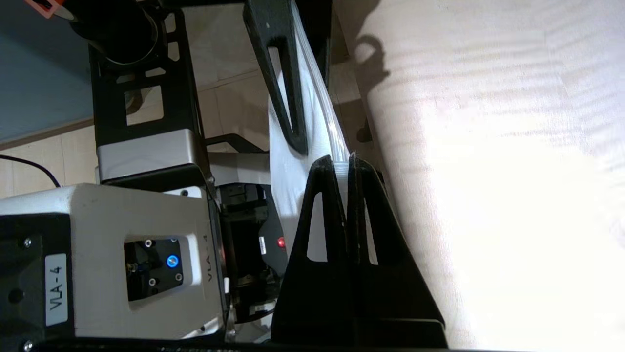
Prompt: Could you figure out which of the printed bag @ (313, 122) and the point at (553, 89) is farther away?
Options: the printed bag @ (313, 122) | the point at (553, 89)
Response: the point at (553, 89)

